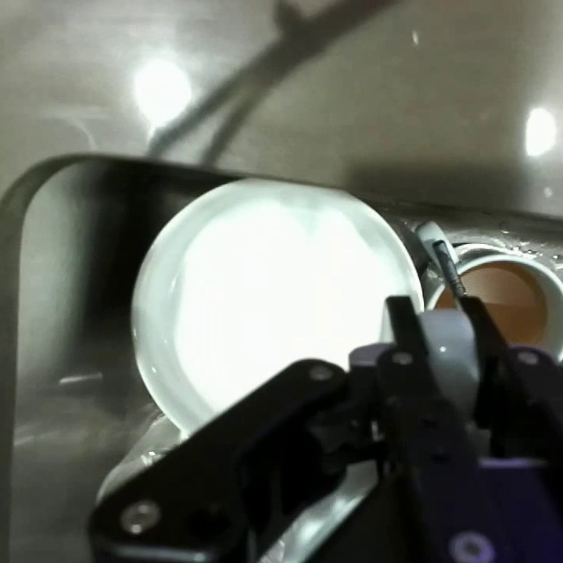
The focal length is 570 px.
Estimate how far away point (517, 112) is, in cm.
19.1
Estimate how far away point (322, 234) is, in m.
0.343
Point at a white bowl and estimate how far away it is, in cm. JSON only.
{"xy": [283, 305], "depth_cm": 35.0}
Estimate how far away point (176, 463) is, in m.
0.093
